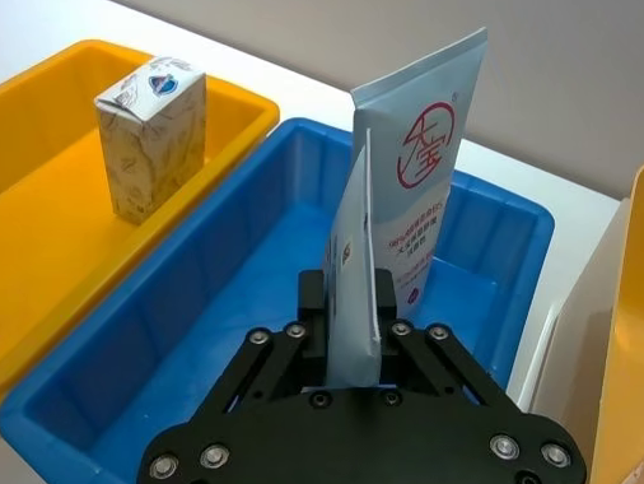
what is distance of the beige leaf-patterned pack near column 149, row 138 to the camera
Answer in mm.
Approx. 270 mm
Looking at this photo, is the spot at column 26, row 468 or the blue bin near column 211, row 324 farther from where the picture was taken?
The blue bin near column 211, row 324
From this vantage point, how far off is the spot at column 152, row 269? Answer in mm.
Approx. 243 mm
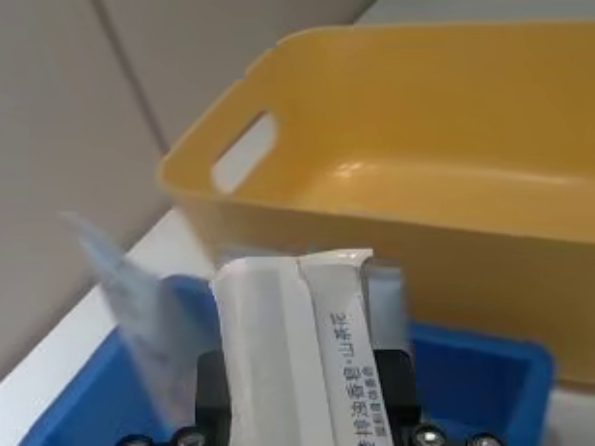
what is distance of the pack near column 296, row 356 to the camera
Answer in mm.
Approx. 148 mm
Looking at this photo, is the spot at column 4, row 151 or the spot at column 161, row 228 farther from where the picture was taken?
The spot at column 161, row 228
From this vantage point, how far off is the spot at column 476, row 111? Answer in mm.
Approx. 534 mm
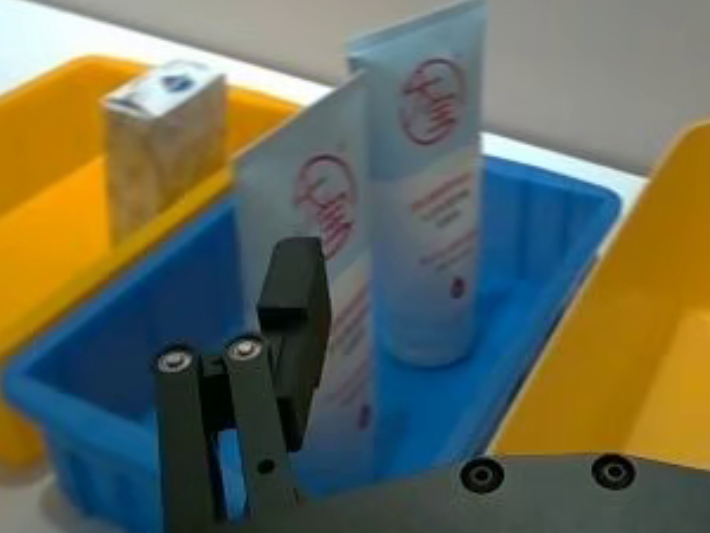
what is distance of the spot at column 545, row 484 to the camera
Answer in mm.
Approx. 123 mm
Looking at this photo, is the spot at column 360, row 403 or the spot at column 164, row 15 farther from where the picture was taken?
The spot at column 164, row 15
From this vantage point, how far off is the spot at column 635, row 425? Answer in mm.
Approx. 421 mm
